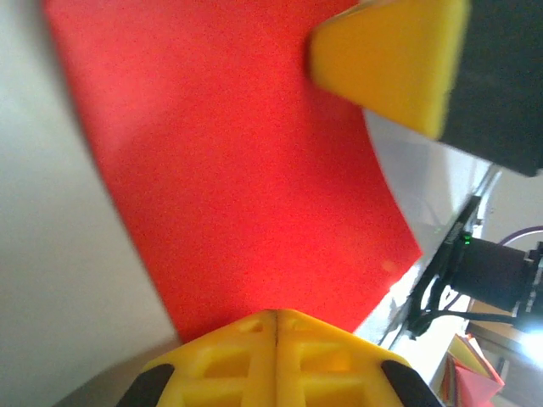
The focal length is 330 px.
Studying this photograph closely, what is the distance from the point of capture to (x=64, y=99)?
53 millimetres

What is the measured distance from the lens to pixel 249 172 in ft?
0.295

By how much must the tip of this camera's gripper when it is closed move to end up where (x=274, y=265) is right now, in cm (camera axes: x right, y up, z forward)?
(-0.1, 1.4, 1.7)

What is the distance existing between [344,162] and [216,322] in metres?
0.074

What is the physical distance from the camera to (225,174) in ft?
0.274

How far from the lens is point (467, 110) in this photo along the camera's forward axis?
0.080m

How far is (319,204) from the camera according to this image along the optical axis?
0.401 ft

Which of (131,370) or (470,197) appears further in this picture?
(470,197)

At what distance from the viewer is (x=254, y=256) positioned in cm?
10.1

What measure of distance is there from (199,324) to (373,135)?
0.103 metres

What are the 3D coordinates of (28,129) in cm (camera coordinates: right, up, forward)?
(-3.7, 1.1, 5.0)

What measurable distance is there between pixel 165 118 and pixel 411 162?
0.162m

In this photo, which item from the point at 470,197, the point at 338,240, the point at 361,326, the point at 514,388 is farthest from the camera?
the point at 514,388

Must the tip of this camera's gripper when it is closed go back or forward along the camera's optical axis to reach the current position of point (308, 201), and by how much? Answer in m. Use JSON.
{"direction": "forward", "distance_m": 0.023}

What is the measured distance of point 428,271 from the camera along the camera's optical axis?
11.84 inches

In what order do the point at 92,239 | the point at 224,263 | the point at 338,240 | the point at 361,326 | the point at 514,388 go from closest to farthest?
the point at 92,239
the point at 224,263
the point at 338,240
the point at 361,326
the point at 514,388

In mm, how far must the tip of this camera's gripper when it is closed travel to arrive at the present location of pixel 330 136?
65

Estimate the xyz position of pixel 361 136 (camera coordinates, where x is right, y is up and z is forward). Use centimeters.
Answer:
(3.6, 2.7, 13.4)

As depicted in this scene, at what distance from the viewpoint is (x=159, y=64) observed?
63 mm

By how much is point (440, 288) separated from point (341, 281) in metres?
0.217

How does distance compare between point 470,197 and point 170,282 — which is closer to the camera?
point 170,282

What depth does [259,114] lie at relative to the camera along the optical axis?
87mm

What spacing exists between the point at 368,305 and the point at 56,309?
0.554 feet

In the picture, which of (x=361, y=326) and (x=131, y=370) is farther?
(x=361, y=326)

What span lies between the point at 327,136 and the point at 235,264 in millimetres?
54

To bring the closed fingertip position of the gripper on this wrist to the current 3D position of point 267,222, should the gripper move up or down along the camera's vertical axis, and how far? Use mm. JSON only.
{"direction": "up", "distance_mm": 29}

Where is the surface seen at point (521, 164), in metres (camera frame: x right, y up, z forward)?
(0.065, 0.010, 0.087)
